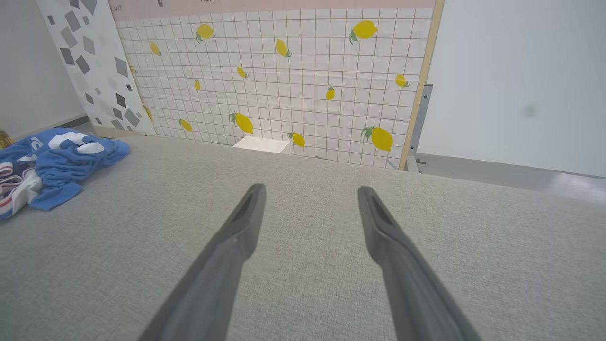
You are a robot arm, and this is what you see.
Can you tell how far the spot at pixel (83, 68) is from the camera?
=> Approximately 1.181 m.
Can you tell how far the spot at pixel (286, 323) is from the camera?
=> Approximately 0.192 m.
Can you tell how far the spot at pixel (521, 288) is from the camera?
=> Approximately 0.213 m.
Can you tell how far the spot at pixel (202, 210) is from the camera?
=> Approximately 0.307 m.
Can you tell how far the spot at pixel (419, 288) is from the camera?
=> Approximately 0.061 m.
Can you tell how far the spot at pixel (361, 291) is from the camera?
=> Approximately 0.214 m.
